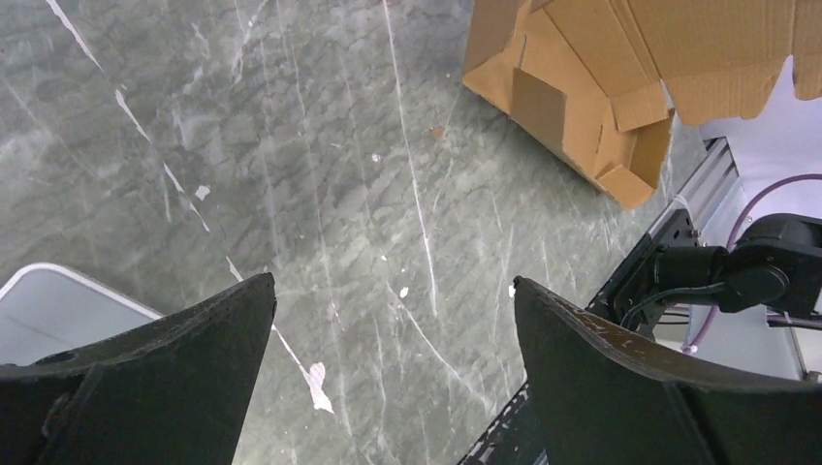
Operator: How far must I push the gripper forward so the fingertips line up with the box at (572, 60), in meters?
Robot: Estimated 0.273 m.
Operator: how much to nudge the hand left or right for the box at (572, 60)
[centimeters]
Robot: 14.7 cm to the right, more or less.
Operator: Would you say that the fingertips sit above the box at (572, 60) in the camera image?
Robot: No.
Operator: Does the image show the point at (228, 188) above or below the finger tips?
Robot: The point at (228, 188) appears above the finger tips in the image.
